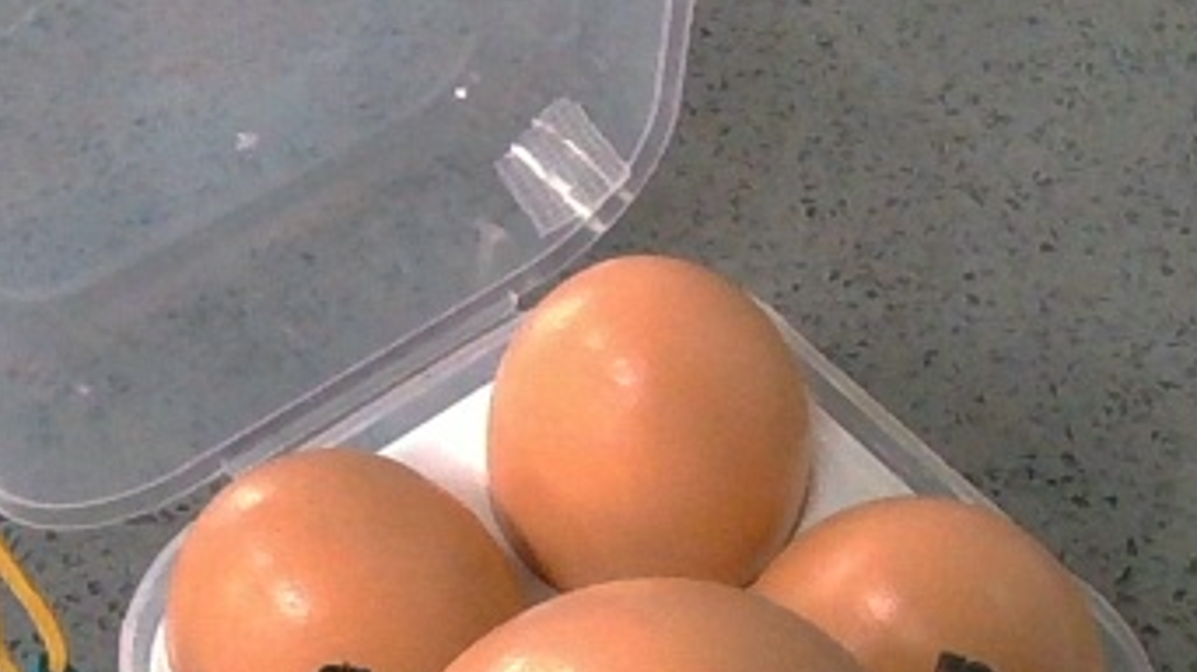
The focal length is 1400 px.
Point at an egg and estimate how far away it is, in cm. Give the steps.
Location: (649, 411)
Endpoints: (491, 421), (810, 421)
Size in the image = 810 - 491 = 319 px
True size ~ 4.0 cm
Distance = focal length * true size / size in the image = 1400 * 4.0 / 319 = 17.6 cm
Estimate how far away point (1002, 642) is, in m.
0.14
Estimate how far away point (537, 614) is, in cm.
10.0
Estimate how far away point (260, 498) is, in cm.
15.5
